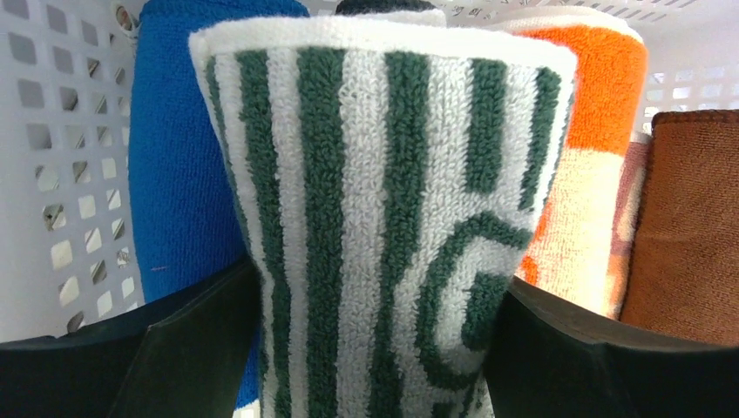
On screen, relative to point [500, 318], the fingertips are higher.
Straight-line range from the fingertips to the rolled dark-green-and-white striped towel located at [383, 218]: 6.9 cm.
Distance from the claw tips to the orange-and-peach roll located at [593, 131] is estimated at 11.9 cm.
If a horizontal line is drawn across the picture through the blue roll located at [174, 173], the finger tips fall below it.
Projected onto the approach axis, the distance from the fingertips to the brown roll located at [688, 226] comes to 4.3 cm.
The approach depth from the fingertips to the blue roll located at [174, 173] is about 1.2 cm.
